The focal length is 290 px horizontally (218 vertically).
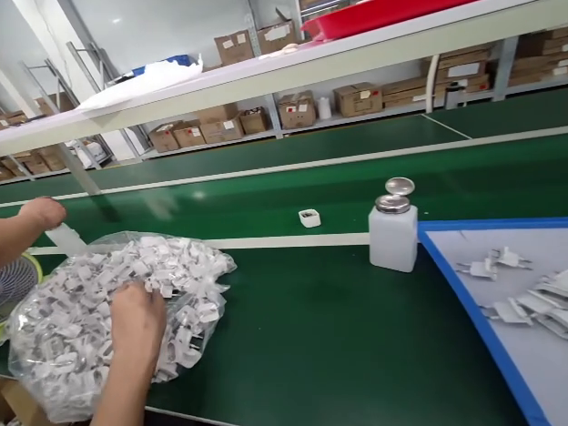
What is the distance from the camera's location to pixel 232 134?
328.2cm

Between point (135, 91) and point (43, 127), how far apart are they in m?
0.240

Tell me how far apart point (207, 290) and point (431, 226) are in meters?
0.431

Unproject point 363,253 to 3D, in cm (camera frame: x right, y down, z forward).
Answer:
(13.0, 9.4, 60.8)

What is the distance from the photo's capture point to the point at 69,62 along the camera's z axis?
2474 millimetres

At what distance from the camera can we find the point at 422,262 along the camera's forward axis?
570mm

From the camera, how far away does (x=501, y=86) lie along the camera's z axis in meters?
3.116

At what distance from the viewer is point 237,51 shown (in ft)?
8.177

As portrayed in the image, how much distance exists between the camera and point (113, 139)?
143.06 inches

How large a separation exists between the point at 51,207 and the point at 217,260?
0.375 metres

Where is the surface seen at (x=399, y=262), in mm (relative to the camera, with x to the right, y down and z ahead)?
(167, 98, 544)

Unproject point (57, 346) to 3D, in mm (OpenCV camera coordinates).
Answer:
(-360, 293, 411)

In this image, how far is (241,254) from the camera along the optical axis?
0.607m

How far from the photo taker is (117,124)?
0.443 metres

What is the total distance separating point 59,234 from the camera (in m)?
0.584
